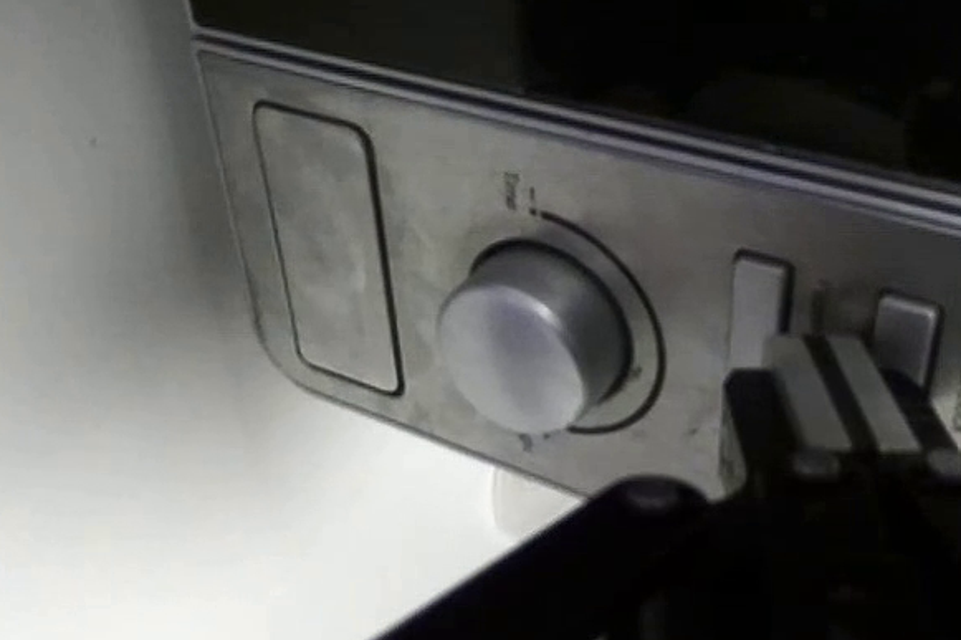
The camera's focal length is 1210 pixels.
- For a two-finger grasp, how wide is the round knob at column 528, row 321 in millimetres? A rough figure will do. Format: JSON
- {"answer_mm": 27}
